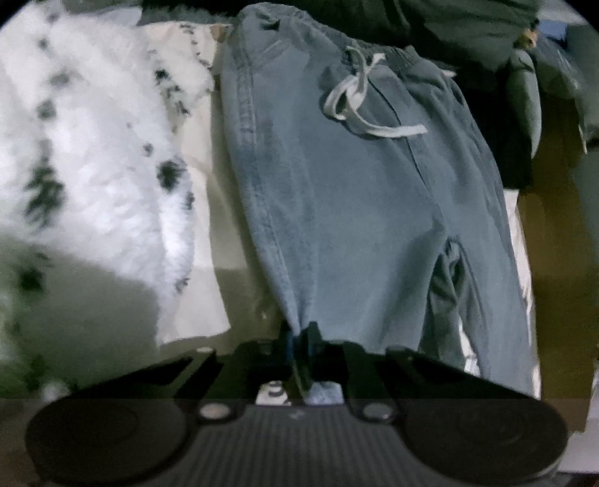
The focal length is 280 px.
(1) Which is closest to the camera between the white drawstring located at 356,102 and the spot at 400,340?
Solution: Looks like the spot at 400,340.
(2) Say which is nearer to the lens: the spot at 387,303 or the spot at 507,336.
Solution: The spot at 387,303 is nearer the lens.
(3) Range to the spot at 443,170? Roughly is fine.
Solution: 32 cm, roughly.
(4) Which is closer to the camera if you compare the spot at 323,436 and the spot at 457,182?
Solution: Closer: the spot at 323,436
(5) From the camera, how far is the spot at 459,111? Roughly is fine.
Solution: The spot at 459,111 sits about 37 cm away.
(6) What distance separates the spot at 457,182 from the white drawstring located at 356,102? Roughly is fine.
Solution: Roughly 19 cm.
